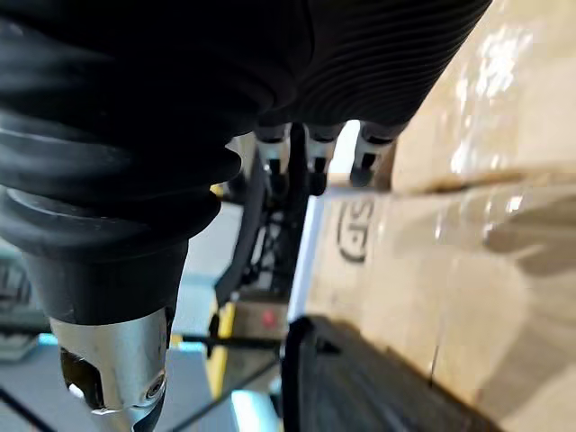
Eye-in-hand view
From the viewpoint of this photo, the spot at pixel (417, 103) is 0.080 metres away.
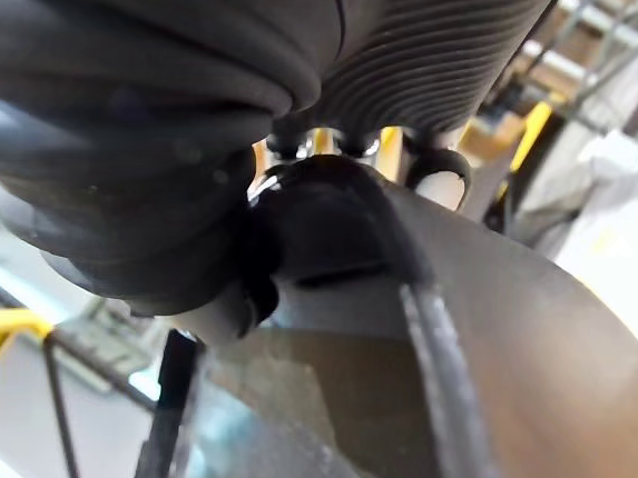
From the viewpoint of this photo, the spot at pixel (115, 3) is 0.034 metres away.
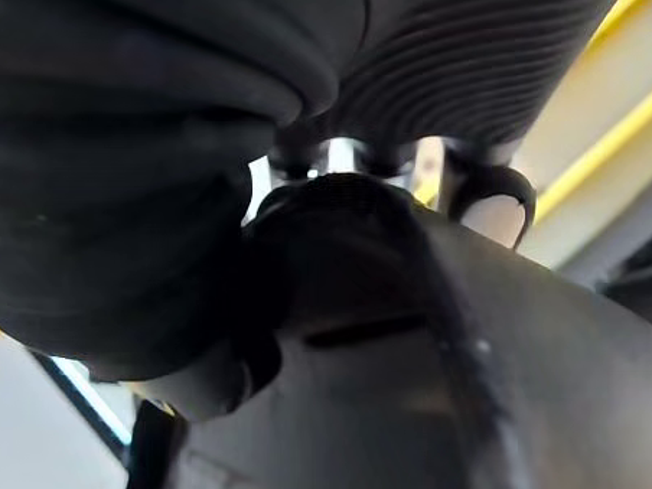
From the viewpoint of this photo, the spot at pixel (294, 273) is 0.083 metres away.
